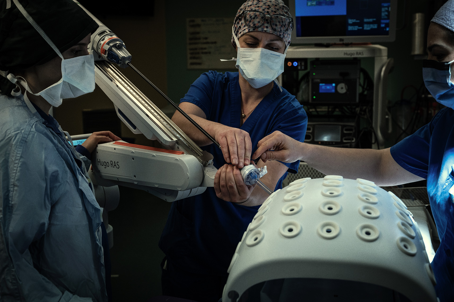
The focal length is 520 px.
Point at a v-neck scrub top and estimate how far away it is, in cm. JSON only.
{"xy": [212, 215], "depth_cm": 160.5}
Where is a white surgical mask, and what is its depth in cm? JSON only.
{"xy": [259, 64], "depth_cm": 160.7}
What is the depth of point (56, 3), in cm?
122.5
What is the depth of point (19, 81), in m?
1.242
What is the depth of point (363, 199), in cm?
98.4
